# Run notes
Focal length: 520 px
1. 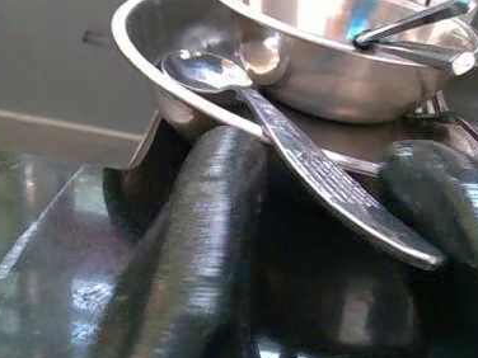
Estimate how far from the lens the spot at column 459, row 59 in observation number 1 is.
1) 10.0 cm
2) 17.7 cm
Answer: 2
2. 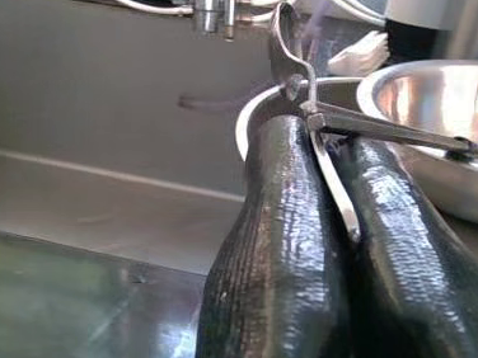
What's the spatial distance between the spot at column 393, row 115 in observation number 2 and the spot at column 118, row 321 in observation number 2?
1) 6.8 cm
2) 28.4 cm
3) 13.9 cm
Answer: 3
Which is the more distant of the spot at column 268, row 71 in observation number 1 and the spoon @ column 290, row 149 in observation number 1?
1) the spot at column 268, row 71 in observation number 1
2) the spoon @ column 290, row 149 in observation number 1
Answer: 1
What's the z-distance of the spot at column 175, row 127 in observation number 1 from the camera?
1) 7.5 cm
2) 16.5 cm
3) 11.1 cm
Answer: 2
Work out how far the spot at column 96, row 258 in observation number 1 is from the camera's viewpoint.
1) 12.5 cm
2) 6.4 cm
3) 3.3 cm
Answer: 1
